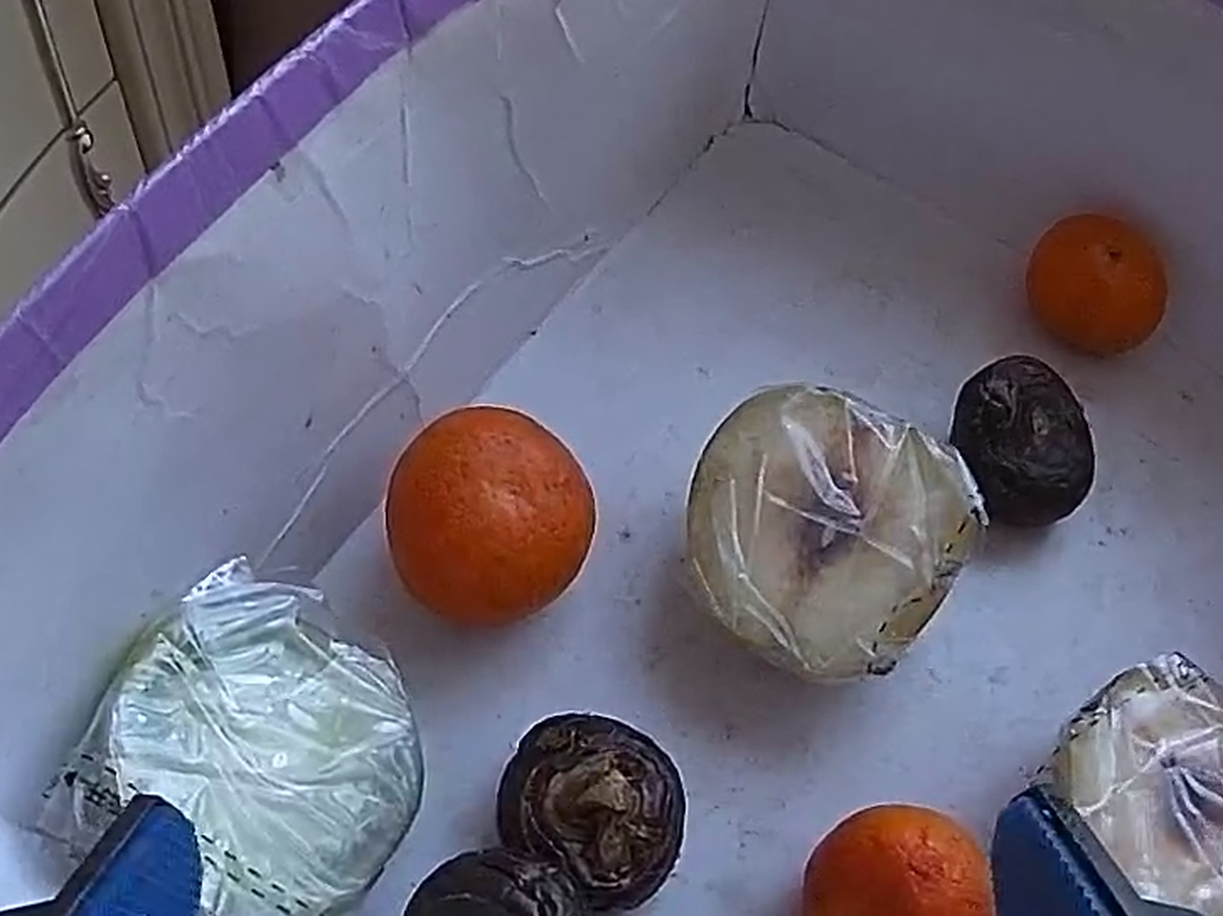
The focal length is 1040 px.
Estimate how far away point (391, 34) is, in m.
0.168
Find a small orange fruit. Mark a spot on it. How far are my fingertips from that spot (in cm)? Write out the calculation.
Where the fingertips would meet: pixel (600, 796), depth: about 13.1 cm
Small orange fruit: pixel (487, 490), depth: about 20.4 cm
Ahead = object depth - fingertip depth = 20.4 - 13.1 = 7.3 cm
Right of the fingertips: about -2.2 cm
Down from the fingertips: about -4.2 cm
Distance = sqrt(ahead^2 + right^2 + down^2) = sqrt(7.3^2 + (-2.2)^2 + (-4.2)^2) = 8.7 cm
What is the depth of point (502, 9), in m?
0.189
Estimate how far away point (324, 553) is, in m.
0.232
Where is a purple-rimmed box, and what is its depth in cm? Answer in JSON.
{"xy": [748, 103], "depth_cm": 31.1}
